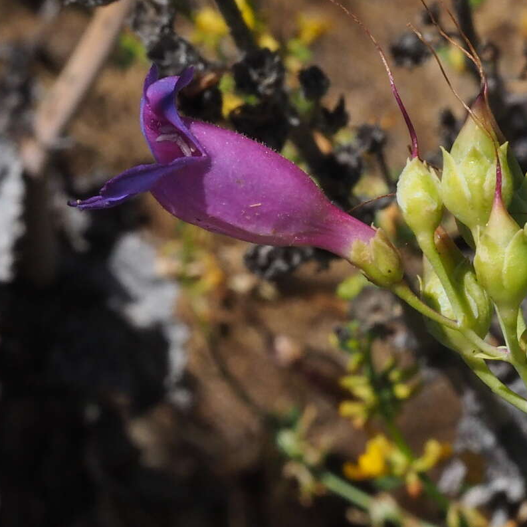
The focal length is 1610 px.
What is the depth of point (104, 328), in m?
0.27
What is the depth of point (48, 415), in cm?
27.6
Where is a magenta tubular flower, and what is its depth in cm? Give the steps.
Location: (239, 187)
Opposite edges: (143, 135), (399, 266)
Apparent size = √((399 - 143)² + (266 - 135)²) = 288 px
Real size ≈ 2.9 cm
Distance from the camera = focal length · real size / apparent size = 1610 · 2.9 / 288 = 16.2 cm
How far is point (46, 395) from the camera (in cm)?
27.1
